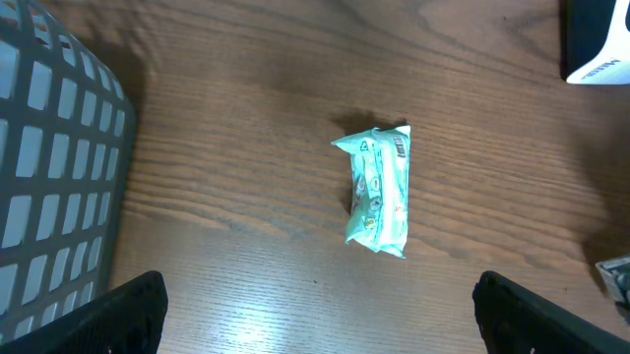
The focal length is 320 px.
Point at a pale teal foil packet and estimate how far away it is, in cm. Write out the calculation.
Pixel: (377, 147)
Endpoints: (371, 130), (371, 248)
Span in the image = 248 - 130 = 118 px
Physical span ≈ 10.5 cm
Distance from the camera = focal length * physical span / span in the image = 320 * 10.5 / 118 = 28.5 cm
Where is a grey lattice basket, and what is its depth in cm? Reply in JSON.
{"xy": [66, 112], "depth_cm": 18.8}
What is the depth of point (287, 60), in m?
0.33
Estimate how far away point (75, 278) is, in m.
0.23
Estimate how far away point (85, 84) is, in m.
0.20
